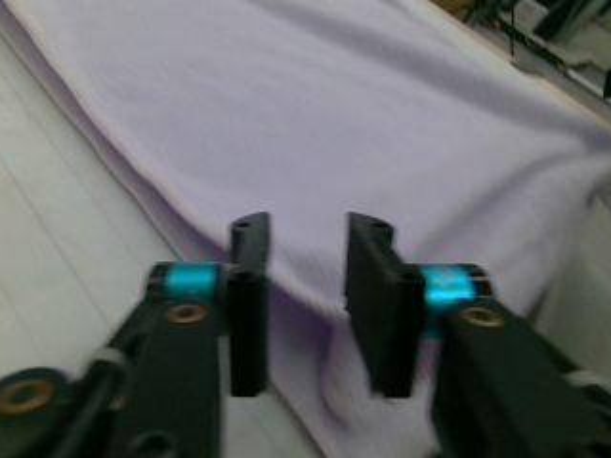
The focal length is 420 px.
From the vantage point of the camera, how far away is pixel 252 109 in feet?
0.715

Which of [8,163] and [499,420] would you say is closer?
[499,420]

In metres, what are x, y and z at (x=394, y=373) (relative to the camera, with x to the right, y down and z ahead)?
(0.016, 0.026, 0.078)

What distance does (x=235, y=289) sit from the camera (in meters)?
0.074

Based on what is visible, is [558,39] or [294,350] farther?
[558,39]

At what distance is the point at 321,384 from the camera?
0.125 metres

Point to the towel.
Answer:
(359, 123)

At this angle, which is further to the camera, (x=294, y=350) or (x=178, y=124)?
(x=178, y=124)

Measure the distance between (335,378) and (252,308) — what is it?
0.060m

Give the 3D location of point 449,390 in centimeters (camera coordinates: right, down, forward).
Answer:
(2.4, 2.8, 7.3)

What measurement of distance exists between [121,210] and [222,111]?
0.080m

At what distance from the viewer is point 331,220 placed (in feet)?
0.583

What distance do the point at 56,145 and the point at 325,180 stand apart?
0.118 meters

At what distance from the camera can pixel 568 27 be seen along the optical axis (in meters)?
2.837

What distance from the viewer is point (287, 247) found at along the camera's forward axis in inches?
6.23

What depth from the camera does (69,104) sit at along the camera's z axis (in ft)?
0.580

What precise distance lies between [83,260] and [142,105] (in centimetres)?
8.7

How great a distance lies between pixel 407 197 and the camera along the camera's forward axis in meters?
0.211
